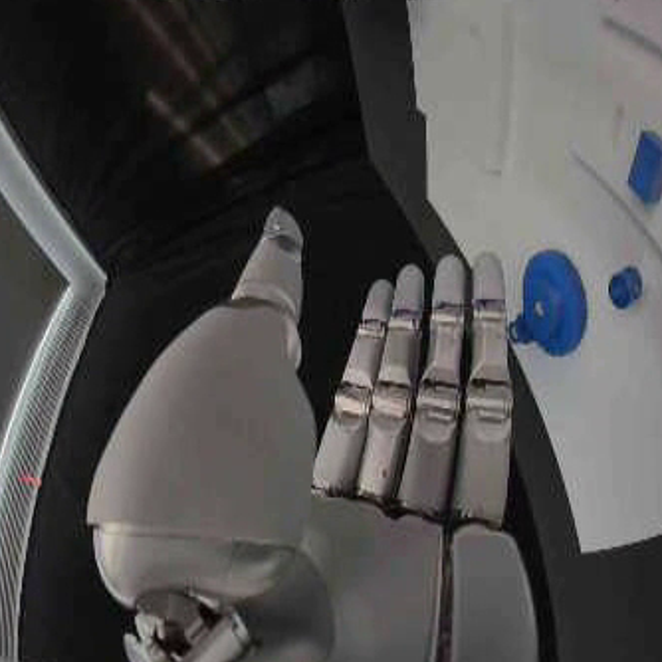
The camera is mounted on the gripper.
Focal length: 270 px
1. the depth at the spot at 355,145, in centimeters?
117.4 cm
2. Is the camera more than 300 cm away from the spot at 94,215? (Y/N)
N
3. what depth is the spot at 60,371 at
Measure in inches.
44.6 in
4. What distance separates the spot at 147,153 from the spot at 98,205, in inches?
18.6 in
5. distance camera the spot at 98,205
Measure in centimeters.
112.8 cm
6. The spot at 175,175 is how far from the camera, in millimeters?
1143 mm
